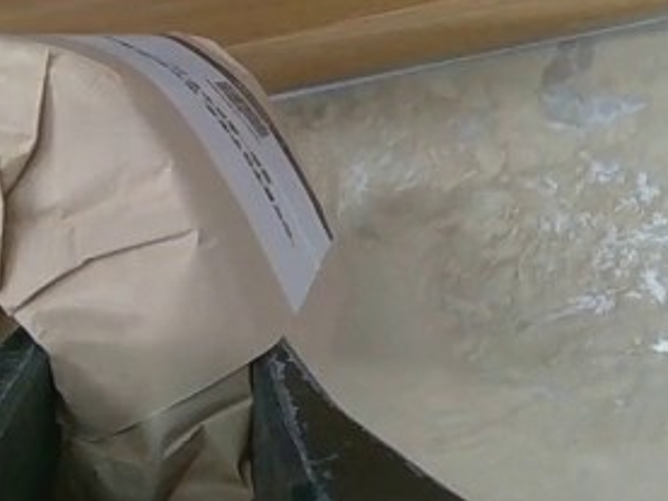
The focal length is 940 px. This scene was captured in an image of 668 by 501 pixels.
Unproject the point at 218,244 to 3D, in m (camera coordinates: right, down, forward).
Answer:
(-0.016, -0.001, 0.130)

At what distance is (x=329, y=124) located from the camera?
0.354 meters

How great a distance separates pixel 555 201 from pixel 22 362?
23.3cm

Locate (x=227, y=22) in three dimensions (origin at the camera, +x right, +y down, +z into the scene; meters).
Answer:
(-0.042, -0.089, 0.362)

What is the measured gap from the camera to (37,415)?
0.363ft

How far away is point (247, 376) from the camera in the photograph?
133mm

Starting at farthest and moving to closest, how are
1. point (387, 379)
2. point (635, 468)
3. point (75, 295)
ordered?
point (387, 379) → point (635, 468) → point (75, 295)

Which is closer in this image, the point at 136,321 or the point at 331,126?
the point at 136,321

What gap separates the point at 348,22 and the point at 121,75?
22.5 cm

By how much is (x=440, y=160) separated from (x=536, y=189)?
0.113ft

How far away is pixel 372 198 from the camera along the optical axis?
0.342 m

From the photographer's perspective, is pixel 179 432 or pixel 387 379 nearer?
pixel 179 432

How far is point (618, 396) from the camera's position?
1.000 feet

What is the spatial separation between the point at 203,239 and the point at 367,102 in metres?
0.231

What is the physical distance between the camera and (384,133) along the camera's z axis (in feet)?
1.135

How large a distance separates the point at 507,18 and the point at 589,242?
8.0 cm

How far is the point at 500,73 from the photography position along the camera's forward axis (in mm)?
336

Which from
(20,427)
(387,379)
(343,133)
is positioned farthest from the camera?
(343,133)

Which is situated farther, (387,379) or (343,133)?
(343,133)

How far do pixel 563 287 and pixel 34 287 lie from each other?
0.724 feet

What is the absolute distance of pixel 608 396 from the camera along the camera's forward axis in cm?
30.5

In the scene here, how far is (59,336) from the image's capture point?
12.7 centimetres

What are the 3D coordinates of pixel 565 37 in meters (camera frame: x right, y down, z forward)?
(0.078, -0.073, 0.328)
